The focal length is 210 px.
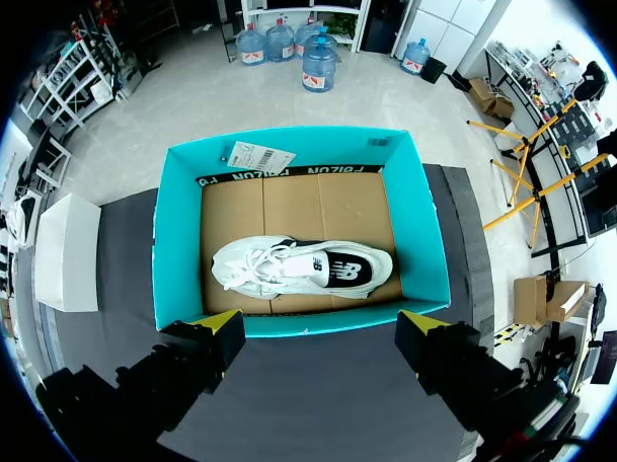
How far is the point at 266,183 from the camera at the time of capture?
1.402 feet

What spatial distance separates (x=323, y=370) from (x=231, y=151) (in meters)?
0.43

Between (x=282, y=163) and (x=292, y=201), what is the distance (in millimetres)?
79

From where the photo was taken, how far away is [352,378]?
337 mm

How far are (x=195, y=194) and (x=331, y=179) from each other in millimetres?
283

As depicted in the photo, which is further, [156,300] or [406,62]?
[406,62]

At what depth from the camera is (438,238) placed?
25.6 centimetres

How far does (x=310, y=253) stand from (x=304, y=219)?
0.386 feet

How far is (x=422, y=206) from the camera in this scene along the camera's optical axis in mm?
290

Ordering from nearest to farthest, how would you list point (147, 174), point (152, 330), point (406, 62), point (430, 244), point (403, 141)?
1. point (430, 244)
2. point (403, 141)
3. point (152, 330)
4. point (147, 174)
5. point (406, 62)

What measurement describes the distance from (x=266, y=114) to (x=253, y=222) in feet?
4.47

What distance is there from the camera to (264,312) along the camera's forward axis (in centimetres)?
36.5

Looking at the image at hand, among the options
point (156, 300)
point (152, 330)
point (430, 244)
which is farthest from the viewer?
point (152, 330)

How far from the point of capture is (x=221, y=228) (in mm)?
402

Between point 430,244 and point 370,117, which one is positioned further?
point 370,117

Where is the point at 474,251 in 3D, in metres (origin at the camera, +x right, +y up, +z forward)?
(0.412, -0.050, 0.411)

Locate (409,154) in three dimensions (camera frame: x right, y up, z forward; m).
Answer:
(0.165, 0.128, 0.307)

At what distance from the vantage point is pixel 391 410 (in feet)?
1.02

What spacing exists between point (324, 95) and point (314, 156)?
151.3 centimetres

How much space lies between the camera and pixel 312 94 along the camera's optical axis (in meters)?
1.51

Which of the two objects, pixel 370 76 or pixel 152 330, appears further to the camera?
pixel 370 76

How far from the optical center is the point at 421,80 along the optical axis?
1689 mm

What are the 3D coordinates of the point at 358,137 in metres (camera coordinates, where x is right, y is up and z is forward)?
(0.079, 0.154, 0.317)
